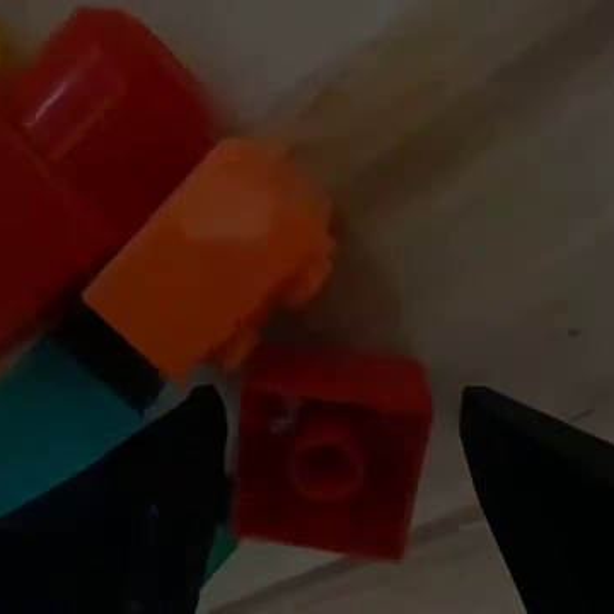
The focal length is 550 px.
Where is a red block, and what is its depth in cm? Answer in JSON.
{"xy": [335, 423], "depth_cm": 9.4}
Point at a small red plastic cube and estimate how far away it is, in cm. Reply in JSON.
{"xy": [111, 110], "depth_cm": 7.6}
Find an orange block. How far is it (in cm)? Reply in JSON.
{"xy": [224, 258], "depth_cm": 7.7}
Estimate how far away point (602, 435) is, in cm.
11.3
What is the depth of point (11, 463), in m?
0.110
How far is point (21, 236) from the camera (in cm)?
8.0
